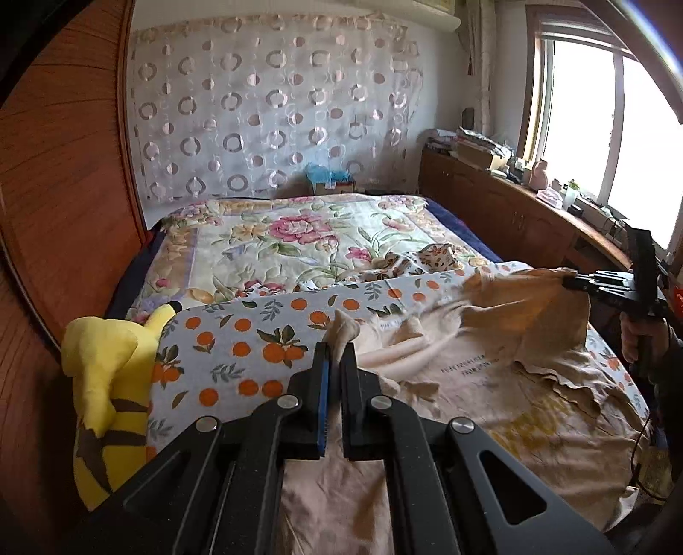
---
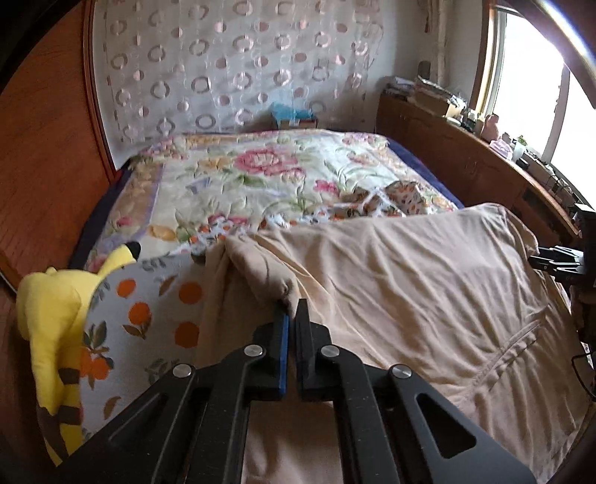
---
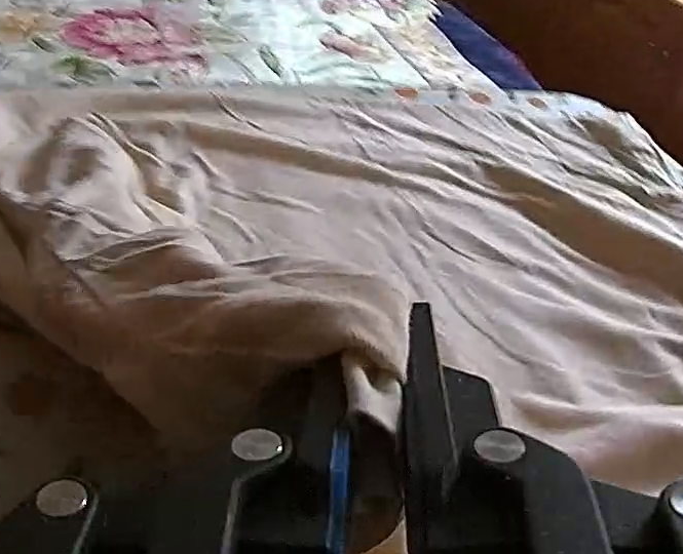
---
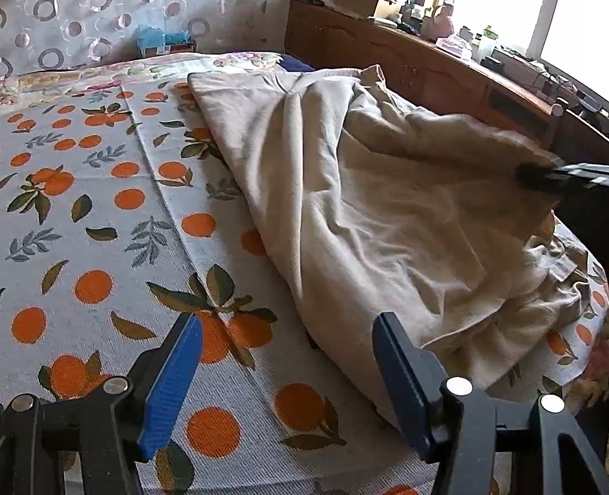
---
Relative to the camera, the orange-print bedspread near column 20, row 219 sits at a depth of 0.153 metres.
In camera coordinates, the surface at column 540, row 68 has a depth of 1.070 metres.
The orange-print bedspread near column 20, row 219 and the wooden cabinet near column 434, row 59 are 1.454 metres apart.
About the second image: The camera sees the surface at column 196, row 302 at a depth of 0.153 metres.
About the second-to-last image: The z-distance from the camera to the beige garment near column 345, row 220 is 0.302 metres.
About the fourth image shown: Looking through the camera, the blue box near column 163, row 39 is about 1.418 metres away.
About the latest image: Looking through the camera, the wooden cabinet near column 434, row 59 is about 1.175 metres away.
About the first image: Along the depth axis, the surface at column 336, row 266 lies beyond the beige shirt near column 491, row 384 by 0.583 metres.
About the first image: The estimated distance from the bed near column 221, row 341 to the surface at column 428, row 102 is 2.155 metres.
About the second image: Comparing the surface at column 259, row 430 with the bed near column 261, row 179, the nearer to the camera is the surface at column 259, row 430.
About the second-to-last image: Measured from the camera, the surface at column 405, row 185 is 0.332 metres away.
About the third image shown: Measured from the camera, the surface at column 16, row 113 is 0.284 metres away.
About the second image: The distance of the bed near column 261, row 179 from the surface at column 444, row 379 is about 0.729 metres.
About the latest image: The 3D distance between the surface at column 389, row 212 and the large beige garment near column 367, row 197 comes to 0.019 metres.
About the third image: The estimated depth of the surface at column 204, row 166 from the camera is 0.303 metres.
